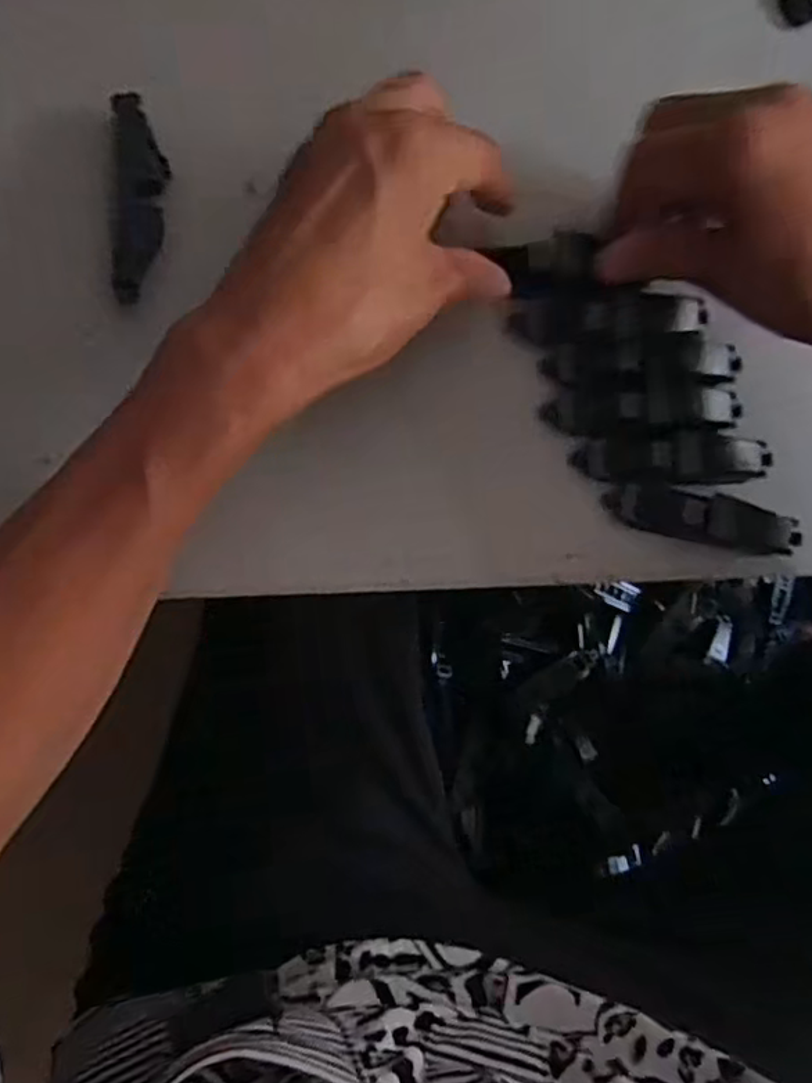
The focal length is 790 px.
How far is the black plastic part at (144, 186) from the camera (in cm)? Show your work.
Endpoints: (135, 92), (135, 304)
Real span ~ 8.5 cm
Span in pixels = 304 - 92 = 212 px
Distance from the camera = focal length * real span / span in pixels = 790 * 8.5 / 212 = 31.7 cm
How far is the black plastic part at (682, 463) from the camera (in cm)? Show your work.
Endpoints: (568, 460), (772, 460)
Real span ~ 8.5 cm
Span in pixels = 772 - 568 = 204 px
Distance from the camera = focal length * real span / span in pixels = 790 * 8.5 / 204 = 32.9 cm
